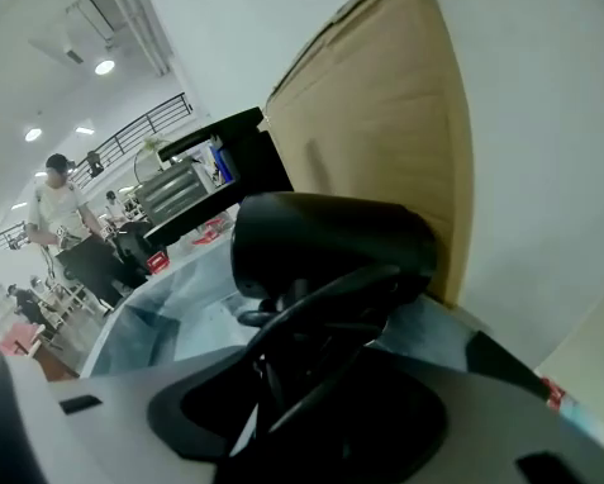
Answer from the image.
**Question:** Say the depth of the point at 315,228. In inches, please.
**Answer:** From where the picture was taken, the point at 315,228 is about 4.1 in away.

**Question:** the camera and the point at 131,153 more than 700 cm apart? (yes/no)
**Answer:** No.

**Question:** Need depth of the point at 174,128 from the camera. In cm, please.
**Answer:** The distance from the camera to the point at 174,128 is 395.6 cm.

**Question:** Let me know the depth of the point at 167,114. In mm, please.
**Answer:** From where the picture was taken, the point at 167,114 is about 3761 mm away.

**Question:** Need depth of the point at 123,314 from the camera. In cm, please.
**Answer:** The point at 123,314 is at a depth of 32.5 cm.

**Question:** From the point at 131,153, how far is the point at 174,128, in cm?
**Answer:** The point at 131,153 and the point at 174,128 are 130.6 cm apart.

